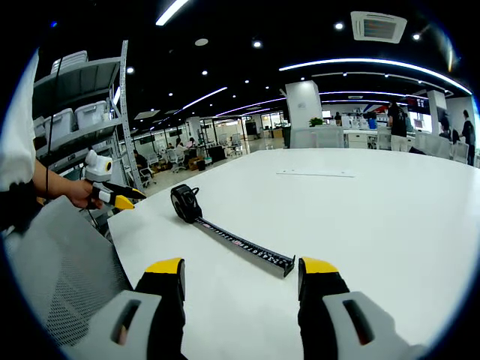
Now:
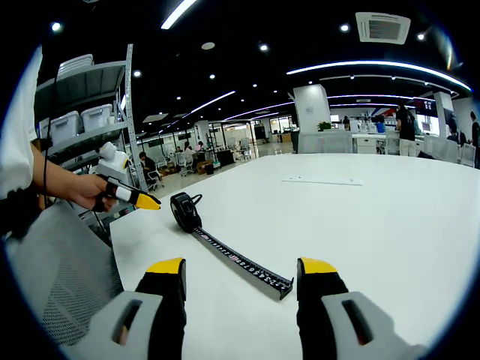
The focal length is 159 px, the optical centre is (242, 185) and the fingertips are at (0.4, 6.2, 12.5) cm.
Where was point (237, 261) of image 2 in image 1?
[240, 245]
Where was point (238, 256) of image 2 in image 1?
[241, 241]
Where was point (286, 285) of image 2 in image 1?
[289, 263]
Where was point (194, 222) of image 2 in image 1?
[195, 212]
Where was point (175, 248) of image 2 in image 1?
[177, 238]
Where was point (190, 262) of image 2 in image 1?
[194, 249]
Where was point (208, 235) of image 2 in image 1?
[210, 223]
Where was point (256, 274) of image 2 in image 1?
[259, 255]
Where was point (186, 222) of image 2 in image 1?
[187, 213]
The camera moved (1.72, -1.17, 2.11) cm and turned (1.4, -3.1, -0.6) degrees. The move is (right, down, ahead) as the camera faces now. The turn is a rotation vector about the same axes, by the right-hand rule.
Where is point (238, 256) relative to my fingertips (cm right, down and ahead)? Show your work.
Match in image 1: (241, 241)
Lens distortion: small
Without the rotation = (241, 241) rotated by (-1.4, 3.1, 0.6) degrees = (249, 245)
Disparity in x = 249 - 238 = 11 px
Pixels from centre = 249 - 242 = 7 px
Depth = (focal length * move right - pixels from centre * move ahead) / disparity = (159 * 1.72 - 7 * 2.11) / 11 = (273.48 - 14.77) / 11 = 258.71 / 11 = 23.5 cm
Right of the camera ~ -0.5 cm
Down from the camera ~ 11.3 cm
Offset = (right, down, depth) - fingertips = (-0.5, 11.3, 23.5) - (0.4, 6.2, 12.5) = (-0.9, 5.1, 11.0) cm
Would closing now pinch that exact spot? no
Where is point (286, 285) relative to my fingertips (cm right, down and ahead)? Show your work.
Match in image 1: (289, 263)
Lens distortion: too large to triangulate
Estimated depth ~ 15.6 cm
Right of the camera ~ 5.2 cm
Down from the camera ~ 11.8 cm
Offset = (right, down, depth) - fingertips = (5.2, 11.8, 15.6) - (0.4, 6.2, 12.5) = (4.8, 5.6, 3.1) cm
Would closing now pinch that exact spot? no
